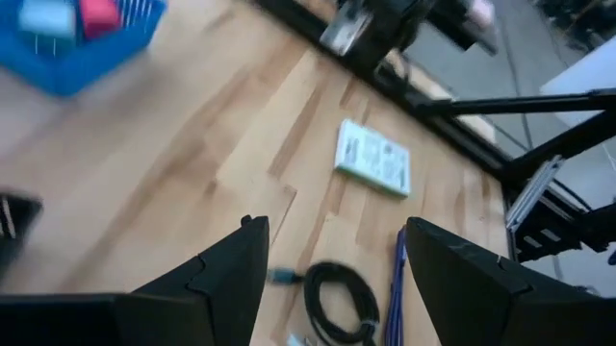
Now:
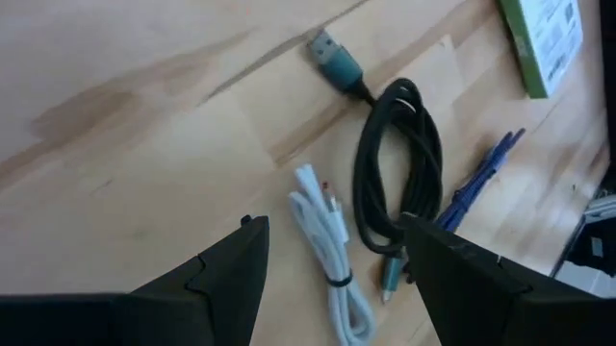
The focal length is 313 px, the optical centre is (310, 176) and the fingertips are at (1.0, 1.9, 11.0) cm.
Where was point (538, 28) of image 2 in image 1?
[375, 171]
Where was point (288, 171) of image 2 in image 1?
[283, 344]
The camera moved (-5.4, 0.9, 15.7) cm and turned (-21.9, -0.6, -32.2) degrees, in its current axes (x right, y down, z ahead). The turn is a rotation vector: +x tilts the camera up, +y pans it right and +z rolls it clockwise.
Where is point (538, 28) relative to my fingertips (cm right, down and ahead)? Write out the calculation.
Same point in image 1: (375, 171)
Lens distortion: small
Corrected for the turn = (375, 171) rotated by (21.9, 0.6, 32.2) degrees = (409, 91)
Parallax in x = 409 − 538 = -129 px
Pixels from centre = 409 − 310 = 99 px
Depth = (focal length × move right − pixels from centre × move ahead) / parallax = (313 × (-5.4) − 99 × 15.7) / (-129) = (-1690.2 − 1554.3) / (-129) = -3244.5 / (-129) = 25.2 cm
Right of the camera ≈ 18.7 cm
Down from the camera ≈ -12.0 cm
Offset = (right, down, depth) − fingertips = (18.7, -12.0, 25.2) − (1.0, 1.9, 11.0) = (17.7, -13.9, 14.2) cm
Between the fingers? no
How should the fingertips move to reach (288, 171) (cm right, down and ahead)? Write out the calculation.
Same point in image 1: (283, 344)
Lens distortion: small
Corrected for the turn = (283, 344) rotated by (21.9, 0.6, 32.2) degrees = (243, 182)
Parallax in x = 243 − 288 = -45 px
Pixels from centre = 243 − 310 = -67 px
Depth = (focal length × move right − pixels from centre × move ahead) / parallax = (313 × (-5.4) − (-67) × 15.7) / (-45) = (-1690.2 − (-1051.9)) / (-45) = -638.3 / (-45) = 14.2 cm
Right of the camera = (x − centre x) × depth / focal length = (288 − 310) × 14.2 / 313 = -1.0 cm
Down from the camera = (y − centre y) × depth / focal length = (171 − 176) × 14.2 / 313 = -0.2 cm
Offset = (right, down, depth) − fingertips = (-1.0, -0.2, 14.2) − (1.0, 1.9, 11.0) = (-2.0, -2.1, 3.2) cm
Between the fingers? no
